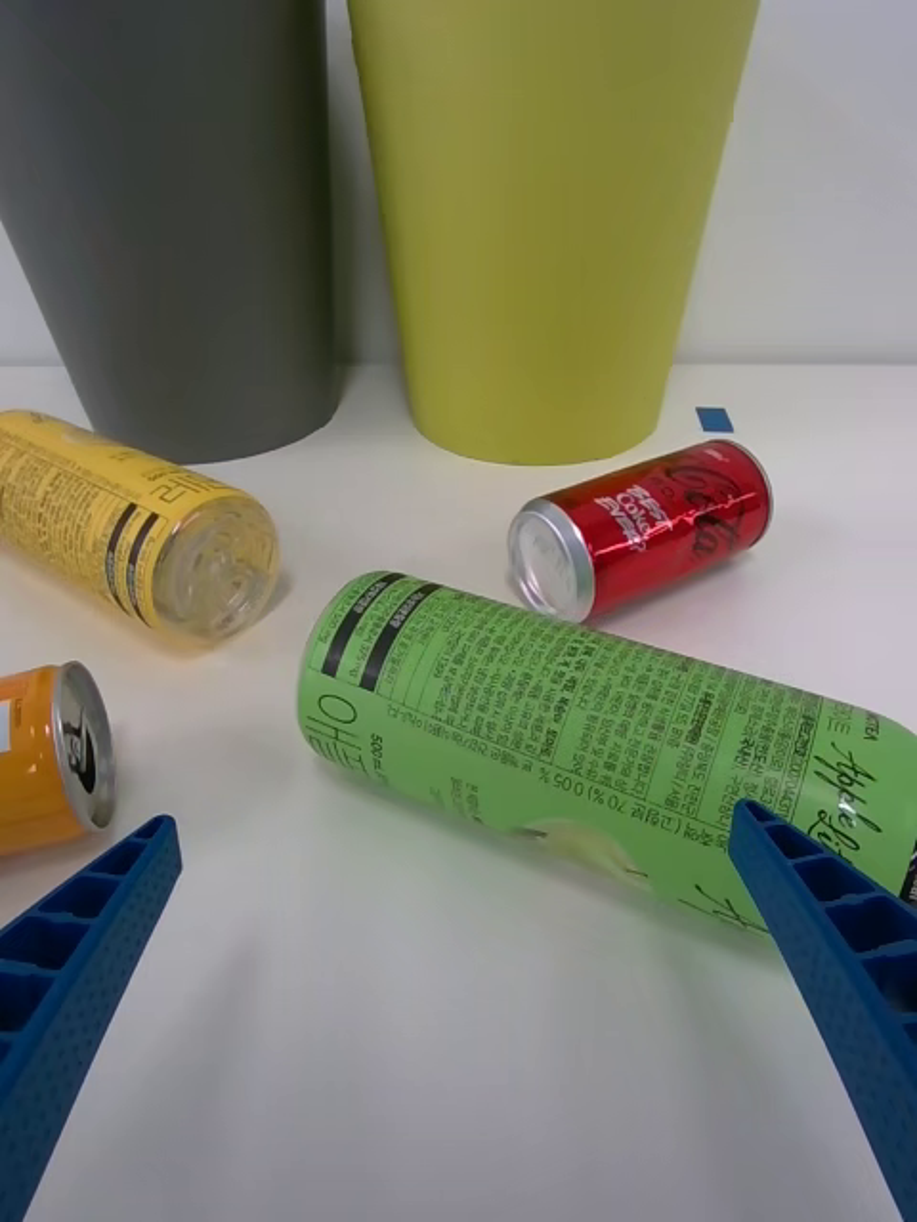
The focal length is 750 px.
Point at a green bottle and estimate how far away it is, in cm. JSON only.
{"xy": [593, 736], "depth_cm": 18.3}
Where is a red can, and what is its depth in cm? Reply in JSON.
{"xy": [640, 527], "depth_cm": 28.7}
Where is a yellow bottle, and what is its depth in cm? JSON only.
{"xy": [123, 543], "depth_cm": 27.0}
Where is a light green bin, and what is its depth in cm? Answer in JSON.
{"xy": [547, 210], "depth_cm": 33.2}
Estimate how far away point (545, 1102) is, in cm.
17.0
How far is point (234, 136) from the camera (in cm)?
34.1
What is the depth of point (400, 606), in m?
0.21
